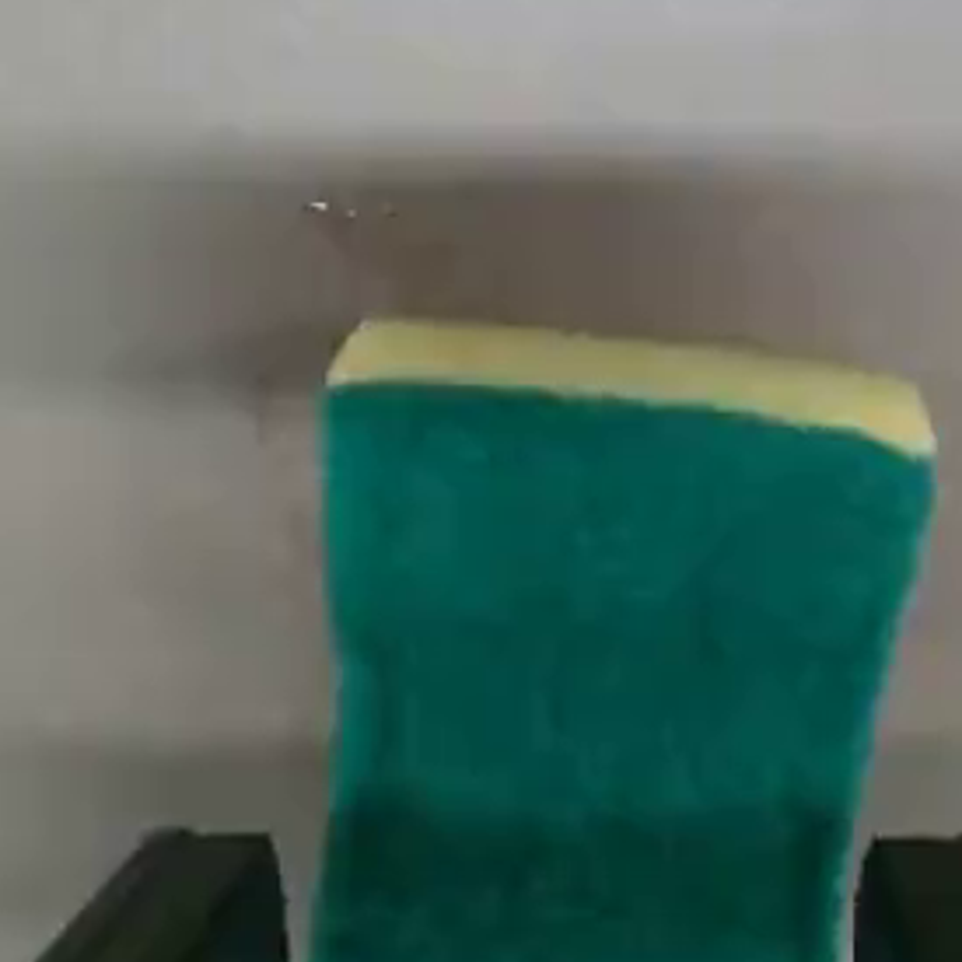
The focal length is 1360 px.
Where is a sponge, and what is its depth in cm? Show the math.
Location: (624, 557)
Opposite edges: (339, 725), (862, 766)
Apparent size = √((862 − 339)² + (766 − 725)²) = 525 px
Actual size ≈ 5.9 cm
Distance = focal length × actual size / apparent size = 1360 × 5.9 / 525 = 15.3 cm
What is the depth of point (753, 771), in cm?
15.4
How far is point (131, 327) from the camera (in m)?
0.167
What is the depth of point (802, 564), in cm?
14.6
